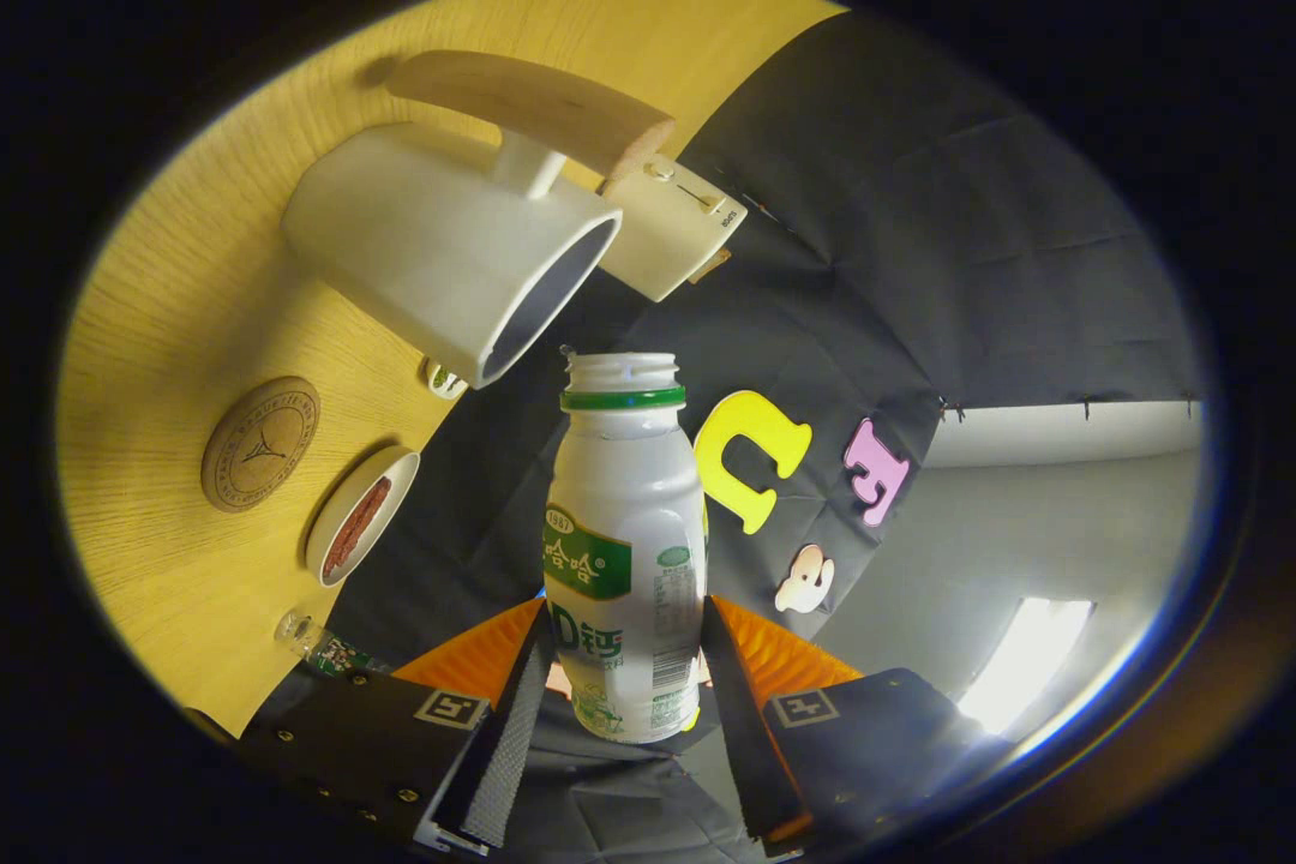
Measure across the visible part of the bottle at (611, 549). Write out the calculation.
Actual size ≈ 4.8 cm
Opposite edges: (543, 551), (705, 547)
Size in pixels = √((705 − 543)² + (551 − 547)²) = 162 px
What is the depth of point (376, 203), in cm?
7.0
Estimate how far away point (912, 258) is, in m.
0.792
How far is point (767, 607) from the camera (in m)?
0.990
